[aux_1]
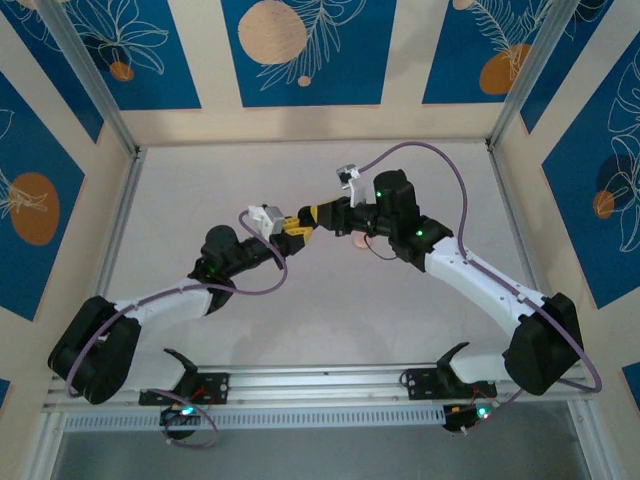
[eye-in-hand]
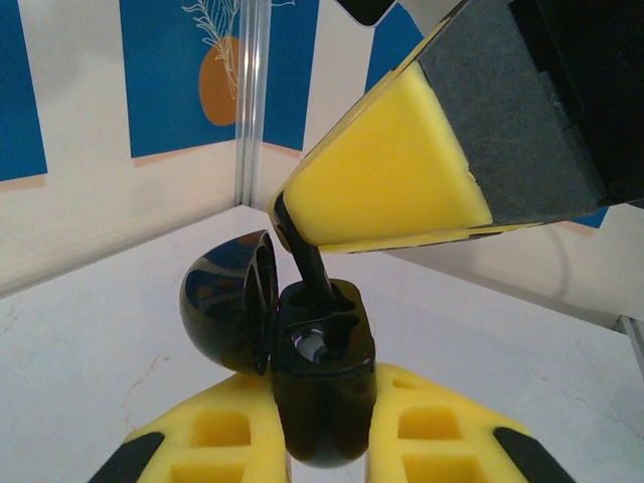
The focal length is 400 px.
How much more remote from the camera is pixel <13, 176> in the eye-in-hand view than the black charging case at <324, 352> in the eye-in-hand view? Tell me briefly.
Pixel <13, 176> in the eye-in-hand view is farther by 39.2 cm.
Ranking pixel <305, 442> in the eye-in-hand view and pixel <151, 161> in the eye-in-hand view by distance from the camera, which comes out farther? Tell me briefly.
Pixel <151, 161> in the eye-in-hand view is deeper.
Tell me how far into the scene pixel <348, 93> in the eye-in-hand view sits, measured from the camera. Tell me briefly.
72.1 cm from the camera.
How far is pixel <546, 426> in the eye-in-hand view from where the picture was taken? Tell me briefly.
About 39.7 cm from the camera.
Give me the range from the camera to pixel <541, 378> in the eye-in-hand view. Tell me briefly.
It's 46.2 cm away.
